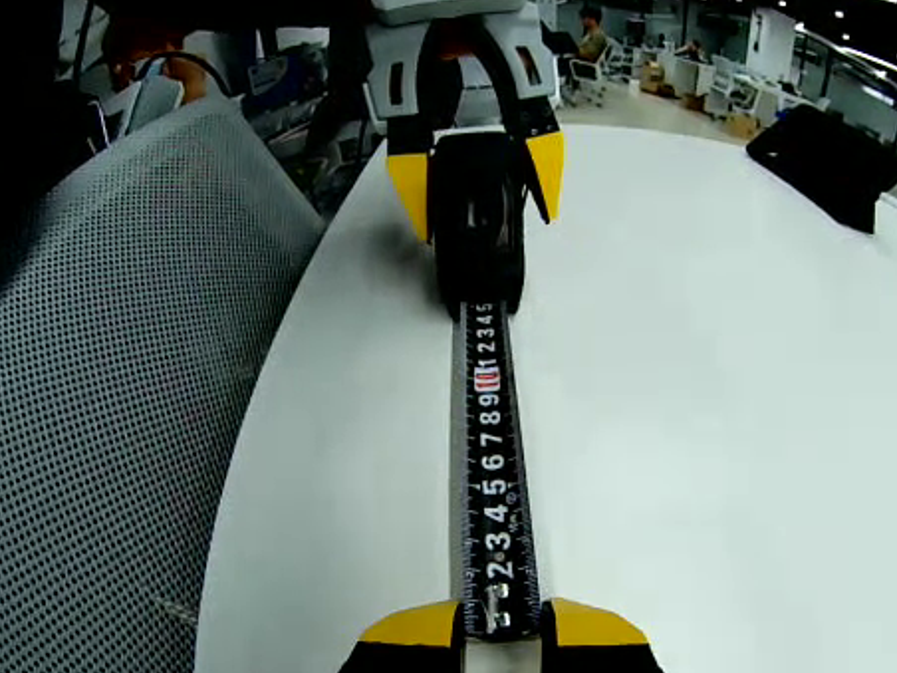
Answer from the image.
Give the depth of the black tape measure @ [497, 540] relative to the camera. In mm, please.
The camera is 128 millimetres from the black tape measure @ [497, 540].
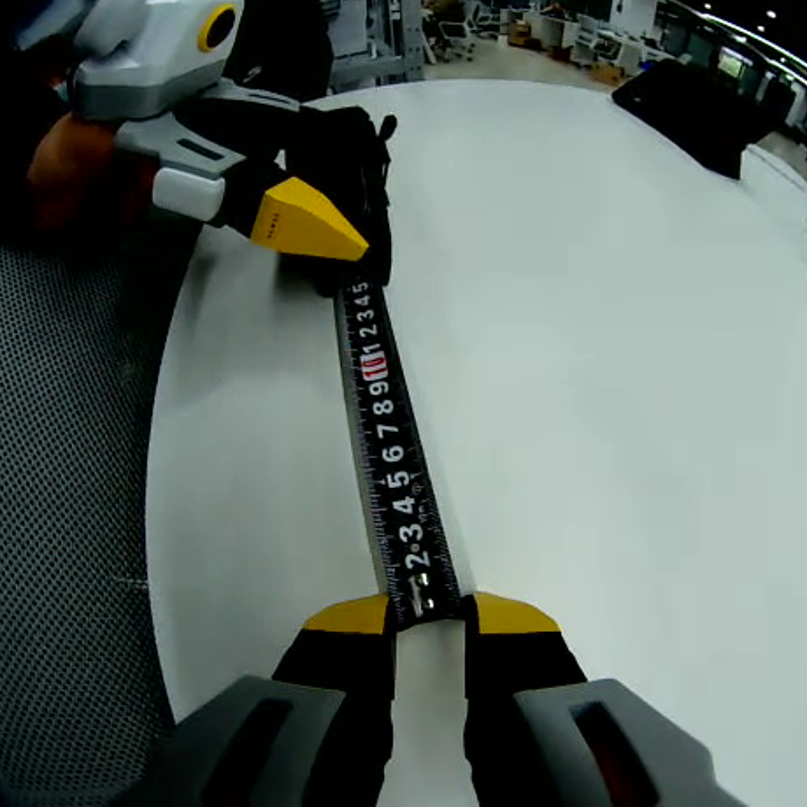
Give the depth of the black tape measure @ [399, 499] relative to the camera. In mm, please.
The camera is 121 millimetres from the black tape measure @ [399, 499].
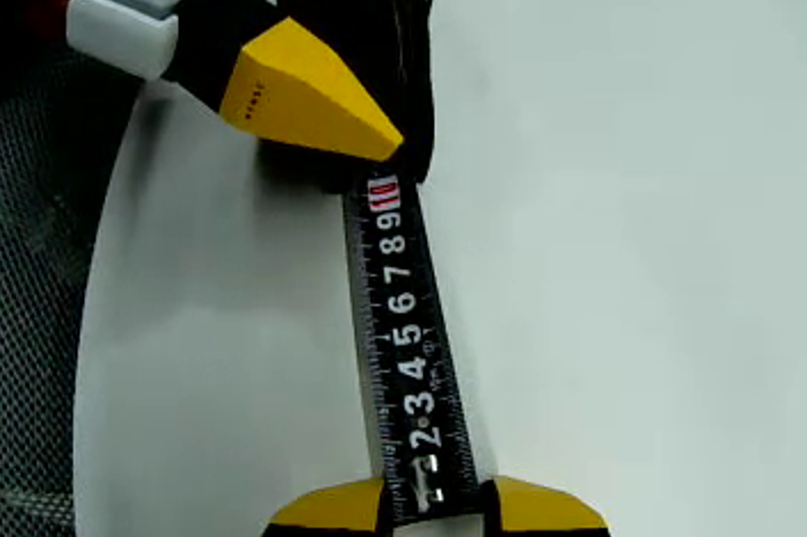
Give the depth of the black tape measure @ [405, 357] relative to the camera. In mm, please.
The camera is 119 millimetres from the black tape measure @ [405, 357].
